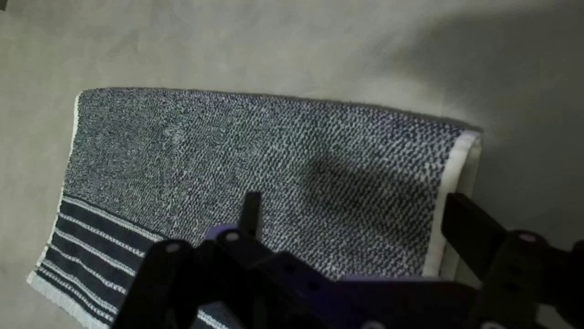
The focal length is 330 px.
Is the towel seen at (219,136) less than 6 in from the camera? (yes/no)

No.

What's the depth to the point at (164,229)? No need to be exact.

12 in.

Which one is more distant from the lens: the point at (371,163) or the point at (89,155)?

The point at (89,155).

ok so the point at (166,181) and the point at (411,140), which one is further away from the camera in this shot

The point at (166,181).

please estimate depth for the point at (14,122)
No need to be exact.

21 in.

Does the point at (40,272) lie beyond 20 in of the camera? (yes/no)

No.

